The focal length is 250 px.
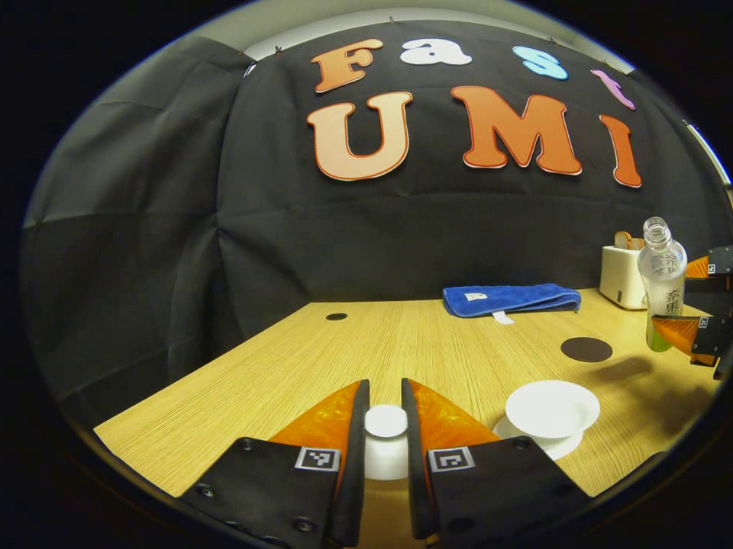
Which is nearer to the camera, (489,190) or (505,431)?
(505,431)

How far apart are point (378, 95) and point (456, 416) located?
797mm

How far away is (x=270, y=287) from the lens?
2.354ft

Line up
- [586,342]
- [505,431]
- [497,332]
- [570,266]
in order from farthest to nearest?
[570,266], [497,332], [586,342], [505,431]

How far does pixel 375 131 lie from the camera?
22.43 inches

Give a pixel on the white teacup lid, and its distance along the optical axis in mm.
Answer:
[385, 421], 96 mm

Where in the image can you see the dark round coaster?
(586,349)

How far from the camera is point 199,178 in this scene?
525mm

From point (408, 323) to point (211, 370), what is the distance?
0.413m

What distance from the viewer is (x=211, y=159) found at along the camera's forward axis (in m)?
0.548

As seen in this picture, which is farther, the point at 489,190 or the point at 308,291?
the point at 308,291

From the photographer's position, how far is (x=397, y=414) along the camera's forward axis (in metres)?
0.101

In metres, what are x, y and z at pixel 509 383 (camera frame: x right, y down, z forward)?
(0.185, 0.162, 0.250)

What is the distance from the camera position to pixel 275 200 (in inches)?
25.61

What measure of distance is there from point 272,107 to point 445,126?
541mm

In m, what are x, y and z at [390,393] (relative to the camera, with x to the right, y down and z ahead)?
(0.028, 0.170, 0.273)

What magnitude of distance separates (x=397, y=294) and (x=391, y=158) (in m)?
0.435

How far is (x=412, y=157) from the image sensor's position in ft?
1.867

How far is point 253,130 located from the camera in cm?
58.1
